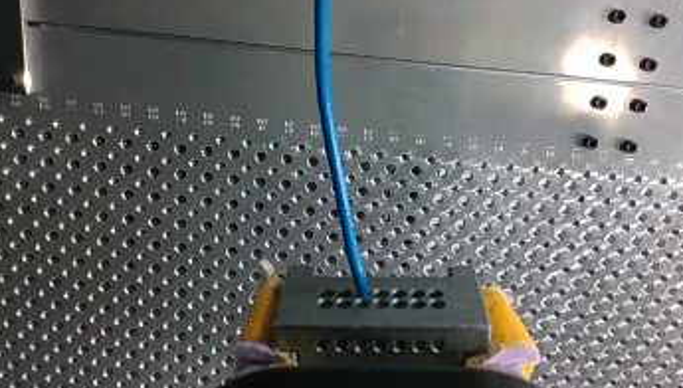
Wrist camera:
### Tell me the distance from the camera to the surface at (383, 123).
44.7 centimetres

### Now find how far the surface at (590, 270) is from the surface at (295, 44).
29.1 centimetres

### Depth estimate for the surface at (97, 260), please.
48.7 centimetres

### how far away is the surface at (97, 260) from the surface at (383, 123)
25.1 centimetres

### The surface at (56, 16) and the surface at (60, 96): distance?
5.5 centimetres

